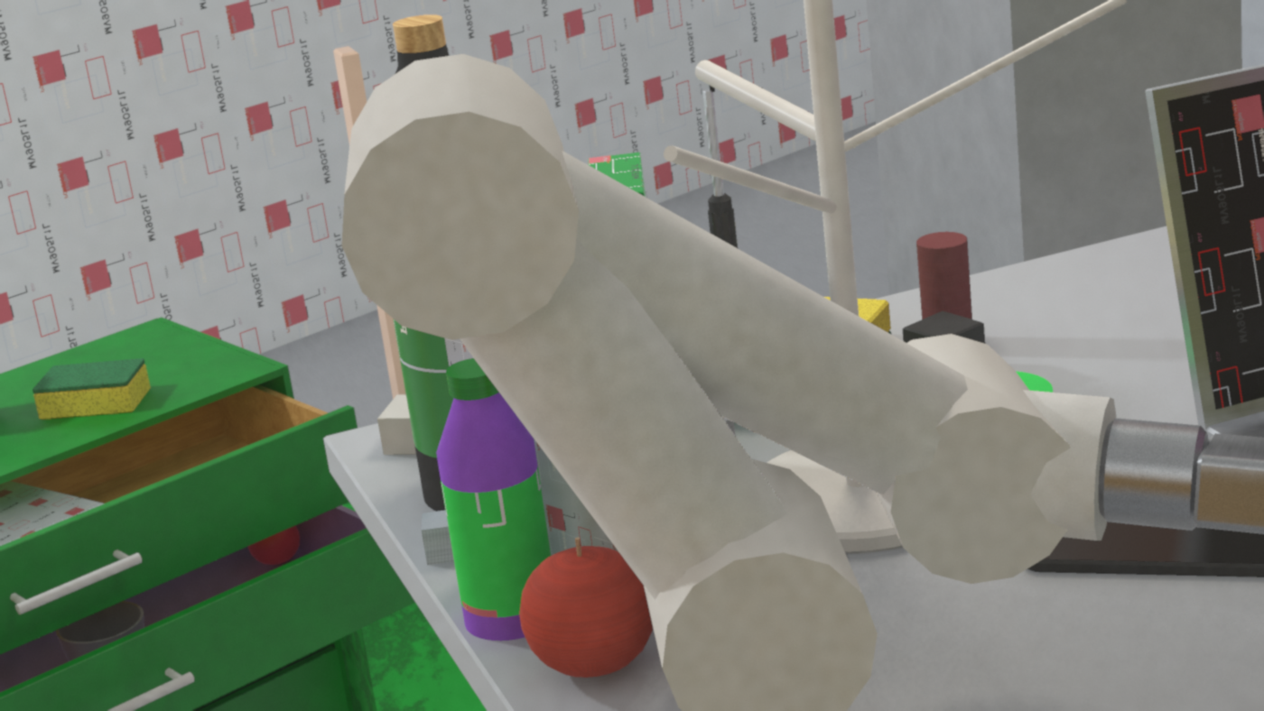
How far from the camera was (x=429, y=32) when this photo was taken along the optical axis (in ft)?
4.170

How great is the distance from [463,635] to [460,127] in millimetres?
478

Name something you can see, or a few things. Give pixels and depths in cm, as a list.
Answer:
- cylinder [944, 274]: 149.1 cm

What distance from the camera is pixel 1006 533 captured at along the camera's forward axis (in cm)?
100.7

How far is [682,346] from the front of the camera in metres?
0.898

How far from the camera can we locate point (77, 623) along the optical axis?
2276 mm

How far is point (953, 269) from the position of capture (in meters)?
1.490

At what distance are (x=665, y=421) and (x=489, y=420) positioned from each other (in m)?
0.305

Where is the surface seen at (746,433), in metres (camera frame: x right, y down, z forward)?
(0.076, 0.052, 1.426)

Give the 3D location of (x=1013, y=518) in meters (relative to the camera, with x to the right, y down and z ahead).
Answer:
(0.180, 0.077, 1.004)

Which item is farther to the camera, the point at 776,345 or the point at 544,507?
the point at 544,507

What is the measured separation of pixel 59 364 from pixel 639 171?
1.352m

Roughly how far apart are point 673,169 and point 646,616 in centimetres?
388.7

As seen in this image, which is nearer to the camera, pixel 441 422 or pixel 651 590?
pixel 651 590

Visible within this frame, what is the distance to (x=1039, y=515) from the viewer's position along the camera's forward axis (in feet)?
3.298

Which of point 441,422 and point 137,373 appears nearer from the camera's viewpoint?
point 441,422

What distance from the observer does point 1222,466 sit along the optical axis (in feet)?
3.172

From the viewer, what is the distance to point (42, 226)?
3957mm
